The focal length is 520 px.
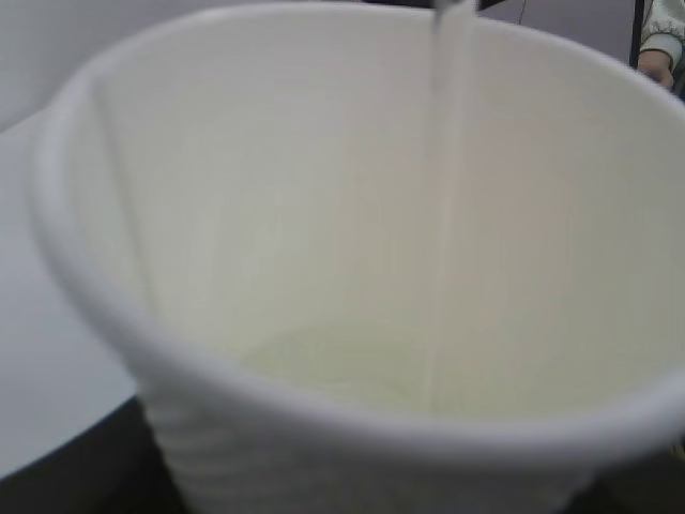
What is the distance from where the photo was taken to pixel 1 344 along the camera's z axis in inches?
12.81

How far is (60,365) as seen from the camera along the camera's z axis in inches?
12.51

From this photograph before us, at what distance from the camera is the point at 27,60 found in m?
0.606

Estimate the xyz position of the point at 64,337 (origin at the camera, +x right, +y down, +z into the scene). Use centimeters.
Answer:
(-17.6, 6.2, 33.6)

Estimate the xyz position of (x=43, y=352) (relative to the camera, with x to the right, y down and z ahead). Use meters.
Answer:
(-0.183, 0.069, 0.325)

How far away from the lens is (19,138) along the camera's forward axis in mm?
553

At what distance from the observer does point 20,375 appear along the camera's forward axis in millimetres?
308

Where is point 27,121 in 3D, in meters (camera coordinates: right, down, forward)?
(-0.362, -0.136, 0.610)

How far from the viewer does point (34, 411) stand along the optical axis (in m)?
0.291

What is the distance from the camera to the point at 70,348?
329mm

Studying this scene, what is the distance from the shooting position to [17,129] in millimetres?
572

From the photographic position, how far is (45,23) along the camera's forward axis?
0.603m
